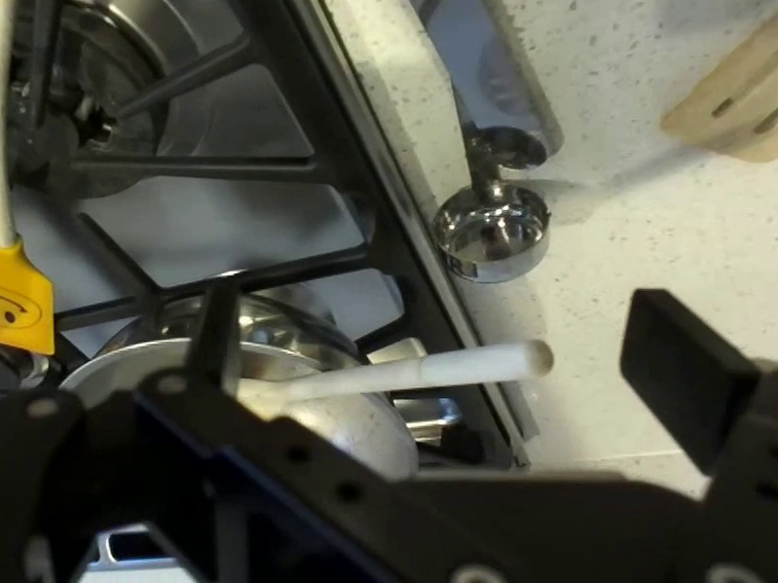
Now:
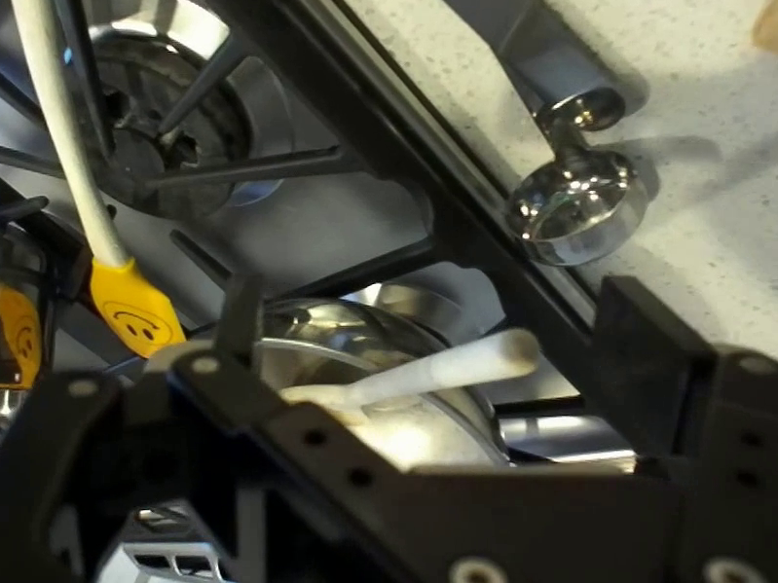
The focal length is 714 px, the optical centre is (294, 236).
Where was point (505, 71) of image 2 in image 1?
[457, 109]
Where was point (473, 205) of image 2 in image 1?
[396, 218]
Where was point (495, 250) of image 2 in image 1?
[405, 258]
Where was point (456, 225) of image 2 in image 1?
[385, 236]
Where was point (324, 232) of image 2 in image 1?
[210, 219]
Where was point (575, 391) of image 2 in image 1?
hidden
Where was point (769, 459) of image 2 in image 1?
on the gripper
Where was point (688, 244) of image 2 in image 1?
[545, 264]
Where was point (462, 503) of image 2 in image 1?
on the gripper
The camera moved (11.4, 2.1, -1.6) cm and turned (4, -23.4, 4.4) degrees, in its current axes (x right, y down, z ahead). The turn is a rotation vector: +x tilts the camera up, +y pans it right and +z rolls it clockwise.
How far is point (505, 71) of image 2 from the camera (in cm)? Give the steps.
In image 1: (457, 109)
Lens distortion: small
With the camera's turn undone = (457, 109) rotated by (-4, 23.4, -4.4) degrees = (801, 113)
Shift in x = 801 − 505 = 296 px
Pixels from centre = 801 − 294 = 507 px
Depth = (focal length × move right − pixels from centre × move ahead) / shift = (714 × 11.4 − 507 × (-1.6)) / 296 = (8139.6 − (-811.2)) / 296 = 8950.8 / 296 = 30.2 cm
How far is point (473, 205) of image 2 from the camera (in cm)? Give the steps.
In image 1: (396, 218)
Lens distortion: small
With the camera's turn undone = (396, 218) rotated by (-4, 23.4, -4.4) degrees = (732, 248)
Shift in x = 732 − 473 = 259 px
Pixels from centre = 732 − 294 = 438 px
Depth = (focal length × move right − pixels from centre × move ahead) / shift = (714 × 11.4 − 438 × (-1.6)) / 259 = (8139.6 − (-700.8)) / 259 = 8840.4 / 259 = 34.1 cm
